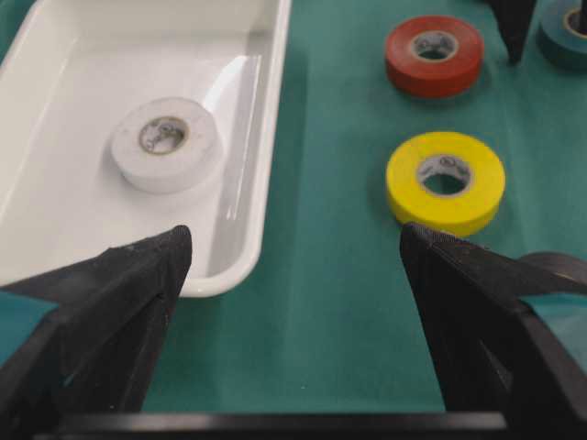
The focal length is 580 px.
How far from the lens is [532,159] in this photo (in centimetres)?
40.0

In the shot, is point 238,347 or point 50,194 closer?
point 238,347

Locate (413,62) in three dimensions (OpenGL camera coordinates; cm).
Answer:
(9.6, 11.6, -44.1)

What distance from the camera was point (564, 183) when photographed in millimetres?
386

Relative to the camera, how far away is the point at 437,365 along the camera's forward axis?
13.6cm

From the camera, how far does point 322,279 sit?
14.48 inches

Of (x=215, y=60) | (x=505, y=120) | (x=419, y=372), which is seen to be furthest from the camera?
(x=215, y=60)

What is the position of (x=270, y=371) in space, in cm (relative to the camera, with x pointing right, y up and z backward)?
(-0.9, -9.1, -33.8)

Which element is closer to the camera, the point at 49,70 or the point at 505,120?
the point at 505,120

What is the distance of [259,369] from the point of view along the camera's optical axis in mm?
339

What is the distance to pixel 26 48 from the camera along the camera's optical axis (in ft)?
1.574

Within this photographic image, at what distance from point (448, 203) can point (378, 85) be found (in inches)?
5.31

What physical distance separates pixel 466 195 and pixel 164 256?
0.268 metres

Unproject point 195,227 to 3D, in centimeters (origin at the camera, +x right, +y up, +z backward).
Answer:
(-6.2, -0.9, -40.0)

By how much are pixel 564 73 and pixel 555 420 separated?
1.372ft

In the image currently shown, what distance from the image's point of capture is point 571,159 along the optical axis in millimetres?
396

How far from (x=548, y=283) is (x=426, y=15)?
1.425ft

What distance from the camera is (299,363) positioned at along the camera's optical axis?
33.9 cm

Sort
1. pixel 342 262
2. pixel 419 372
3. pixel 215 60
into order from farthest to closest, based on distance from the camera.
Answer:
pixel 215 60 → pixel 342 262 → pixel 419 372

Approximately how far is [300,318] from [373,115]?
6.80 inches

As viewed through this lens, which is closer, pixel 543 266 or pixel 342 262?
pixel 543 266

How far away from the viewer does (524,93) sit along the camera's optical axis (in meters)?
0.434

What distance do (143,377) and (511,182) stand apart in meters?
0.322
